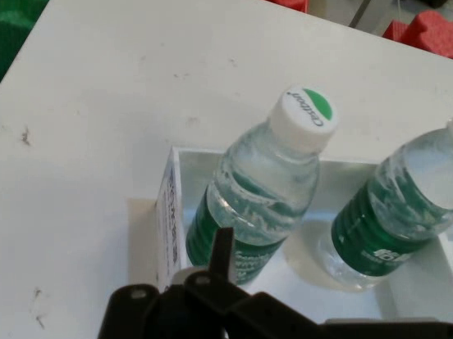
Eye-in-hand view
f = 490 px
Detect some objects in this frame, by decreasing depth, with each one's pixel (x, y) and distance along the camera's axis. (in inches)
- red foam block: [395, 29], 33.2 in
- clear plastic water bottle: [262, 187], 10.4 in

